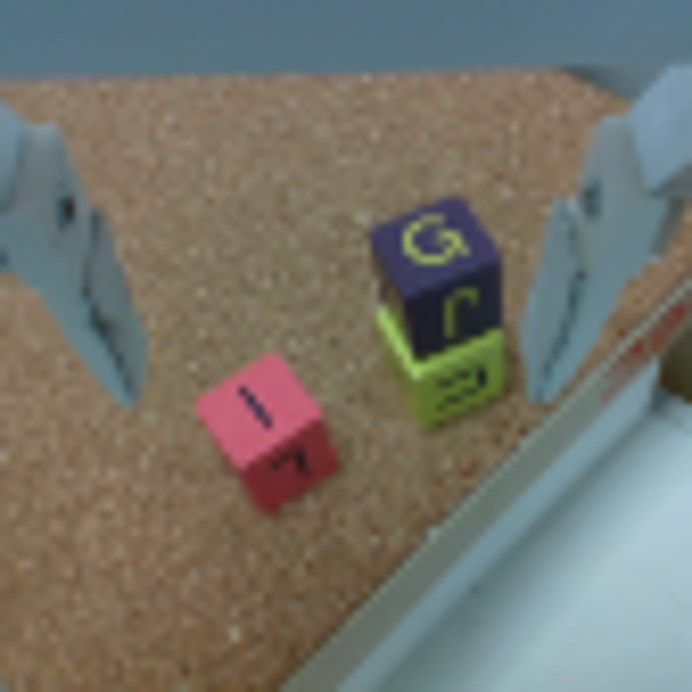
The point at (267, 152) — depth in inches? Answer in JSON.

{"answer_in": 16.8}

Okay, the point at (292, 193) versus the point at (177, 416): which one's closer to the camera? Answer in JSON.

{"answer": "point at (177, 416)"}

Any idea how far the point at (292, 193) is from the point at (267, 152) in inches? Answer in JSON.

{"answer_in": 1.3}

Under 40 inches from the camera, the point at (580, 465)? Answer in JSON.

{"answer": true}

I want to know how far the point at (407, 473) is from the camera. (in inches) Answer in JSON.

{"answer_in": 12.3}

